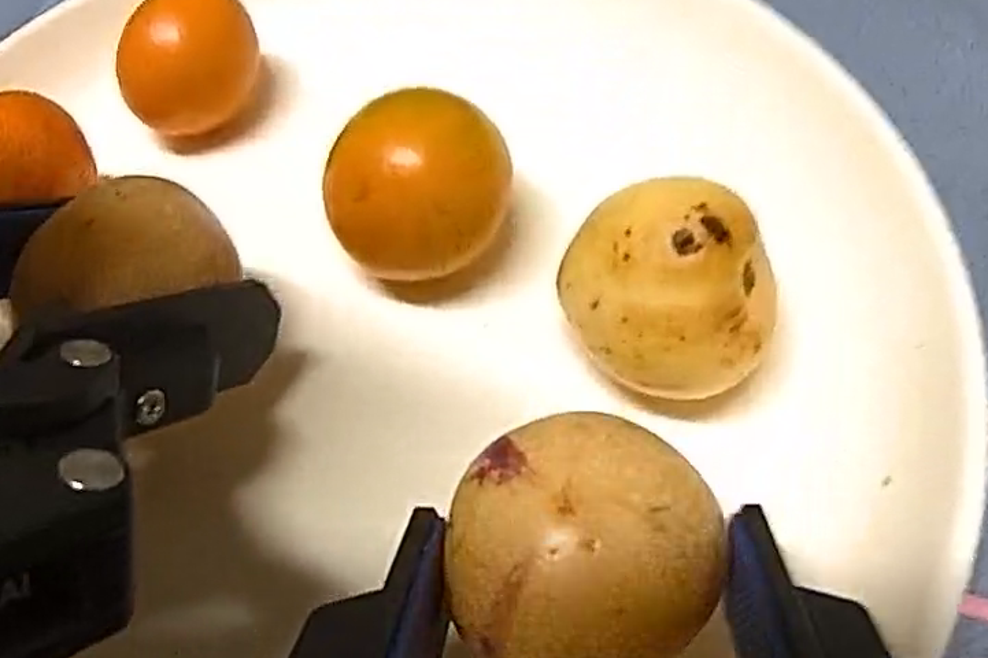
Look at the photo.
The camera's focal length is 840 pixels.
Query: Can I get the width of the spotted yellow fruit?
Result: 36 millimeters
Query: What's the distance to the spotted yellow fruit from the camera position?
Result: 133 millimeters
